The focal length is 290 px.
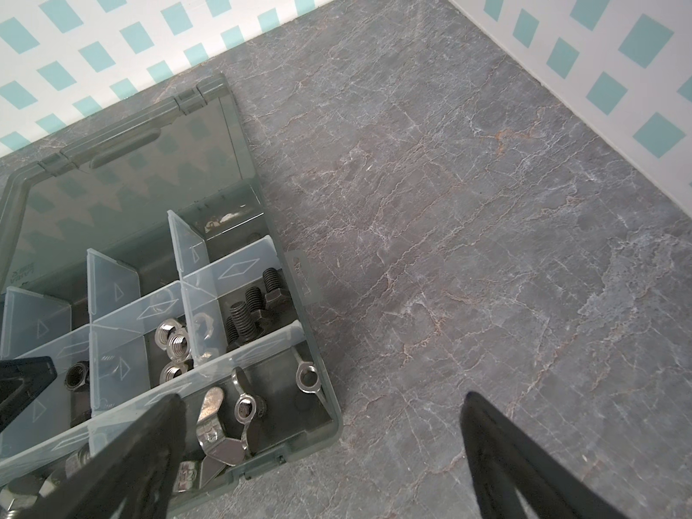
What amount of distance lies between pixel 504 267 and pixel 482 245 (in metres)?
0.024

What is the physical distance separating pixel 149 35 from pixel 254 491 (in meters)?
0.517

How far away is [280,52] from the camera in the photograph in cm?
37.5

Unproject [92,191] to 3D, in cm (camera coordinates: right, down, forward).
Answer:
(-30.5, -7.6, 32.3)

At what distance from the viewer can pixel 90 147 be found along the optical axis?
0.344m

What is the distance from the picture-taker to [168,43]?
0.387 meters

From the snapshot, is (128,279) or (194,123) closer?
(128,279)

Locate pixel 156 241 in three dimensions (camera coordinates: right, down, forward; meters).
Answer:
(-0.175, -0.016, 0.254)

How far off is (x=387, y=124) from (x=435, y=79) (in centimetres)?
7.8

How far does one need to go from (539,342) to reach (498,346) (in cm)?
2.8

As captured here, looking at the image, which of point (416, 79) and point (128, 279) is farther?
point (416, 79)

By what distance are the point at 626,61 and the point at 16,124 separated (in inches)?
29.31

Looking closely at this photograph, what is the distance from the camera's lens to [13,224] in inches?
12.14

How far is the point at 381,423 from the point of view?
0.214 m

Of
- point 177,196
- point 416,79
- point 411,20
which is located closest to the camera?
point 177,196

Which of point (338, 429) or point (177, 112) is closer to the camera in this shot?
point (338, 429)

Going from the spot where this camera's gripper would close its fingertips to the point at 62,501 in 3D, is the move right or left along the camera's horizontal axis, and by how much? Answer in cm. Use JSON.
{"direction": "left", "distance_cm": 4.8}

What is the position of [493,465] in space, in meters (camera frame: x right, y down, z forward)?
(0.040, 0.053, 0.085)

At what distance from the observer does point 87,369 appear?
238 millimetres

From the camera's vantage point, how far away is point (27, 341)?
0.219 m

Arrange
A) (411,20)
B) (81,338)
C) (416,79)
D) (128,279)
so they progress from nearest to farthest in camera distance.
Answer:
1. (81,338)
2. (128,279)
3. (416,79)
4. (411,20)

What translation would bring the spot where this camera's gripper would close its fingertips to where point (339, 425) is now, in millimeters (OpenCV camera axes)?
(4, 43, 78)

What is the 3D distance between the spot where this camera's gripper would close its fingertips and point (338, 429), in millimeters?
89

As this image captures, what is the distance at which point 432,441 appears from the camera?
8.17 inches

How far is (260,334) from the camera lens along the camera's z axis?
0.715ft

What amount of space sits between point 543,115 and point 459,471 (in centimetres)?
30.0

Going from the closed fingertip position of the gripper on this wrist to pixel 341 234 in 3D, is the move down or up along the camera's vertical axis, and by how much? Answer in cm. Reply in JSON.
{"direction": "up", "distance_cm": 6.9}
